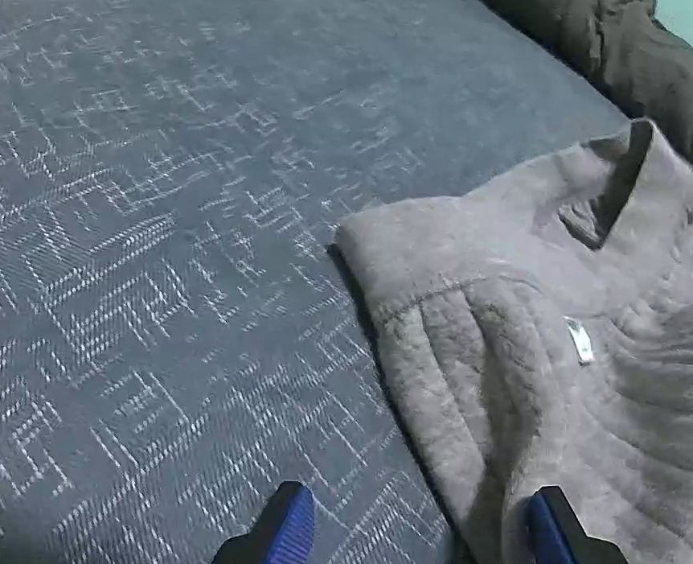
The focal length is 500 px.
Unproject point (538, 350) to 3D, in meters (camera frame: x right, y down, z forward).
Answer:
(0.055, 0.019, 0.133)

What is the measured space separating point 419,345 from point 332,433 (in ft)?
0.123

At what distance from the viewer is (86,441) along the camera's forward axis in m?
0.098

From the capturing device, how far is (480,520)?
4.77 inches

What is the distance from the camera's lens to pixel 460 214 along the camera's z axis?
0.177m

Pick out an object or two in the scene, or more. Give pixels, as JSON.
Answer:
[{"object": "grey sweater", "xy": [619, 368]}]

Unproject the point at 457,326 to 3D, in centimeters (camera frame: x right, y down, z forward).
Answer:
(3.3, 1.3, 14.4)

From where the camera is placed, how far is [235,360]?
5.19 inches

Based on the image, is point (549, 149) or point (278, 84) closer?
point (278, 84)

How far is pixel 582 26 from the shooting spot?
0.633 meters

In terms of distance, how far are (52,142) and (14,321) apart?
7.4cm

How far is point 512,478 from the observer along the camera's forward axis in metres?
0.118

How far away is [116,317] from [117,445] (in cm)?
3.5

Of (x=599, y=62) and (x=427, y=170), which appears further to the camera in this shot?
(x=599, y=62)

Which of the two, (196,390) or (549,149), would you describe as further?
(549,149)

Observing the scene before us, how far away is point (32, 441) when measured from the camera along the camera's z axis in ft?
0.300

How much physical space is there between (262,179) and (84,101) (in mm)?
81

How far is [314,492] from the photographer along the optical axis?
117 millimetres
